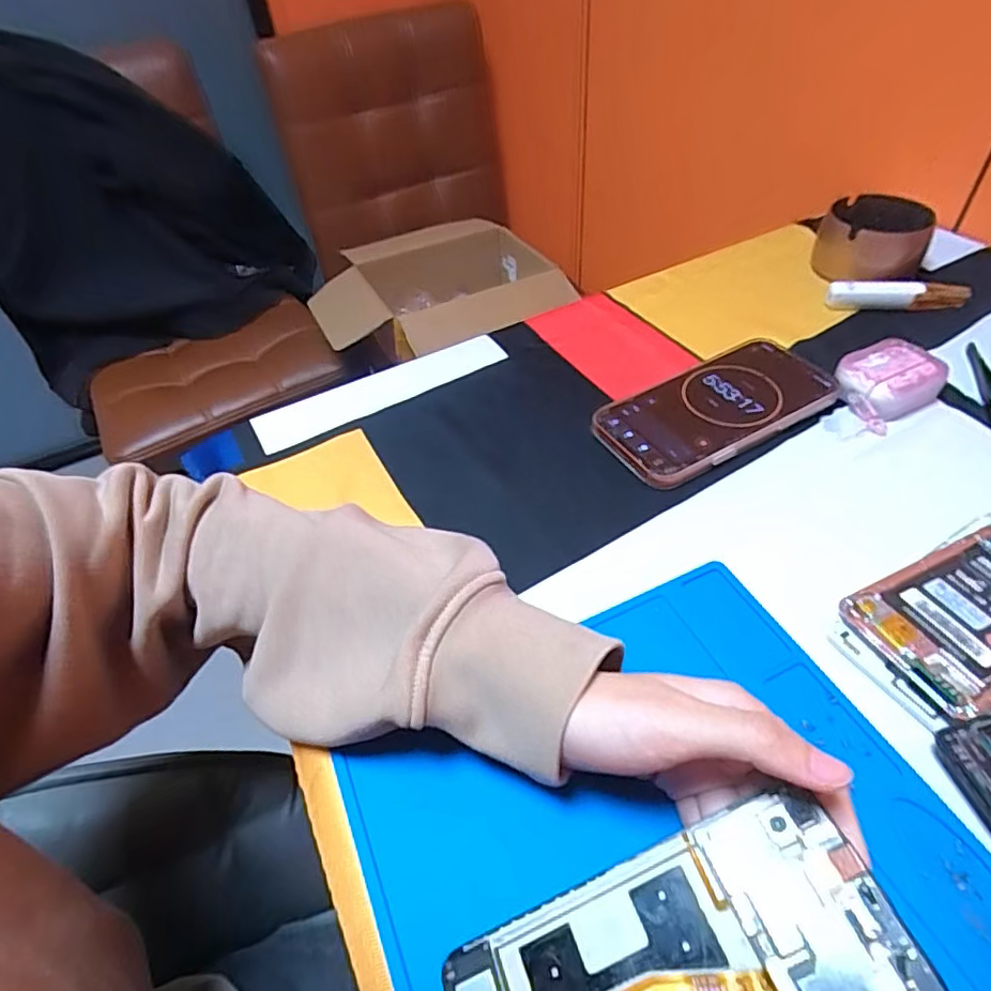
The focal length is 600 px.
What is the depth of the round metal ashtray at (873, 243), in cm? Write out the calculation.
Opposite edges: (815, 236), (932, 236)
Physical size ≈ 10.4 cm
Apparent size = 932 - 815 = 117 px
Depth = focal length * physical size / apparent size = 600 * 10.4 / 117 = 53.3 cm
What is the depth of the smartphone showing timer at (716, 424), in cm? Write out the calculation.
Opposite edges: (615, 457), (818, 368)
Physical size ≈ 15.5 cm
Apparent size = sqrt((818 - 615)^2 + (457 - 368)^2) = 222 px
Depth = focal length * physical size / apparent size = 600 * 15.5 / 222 = 41.9 cm
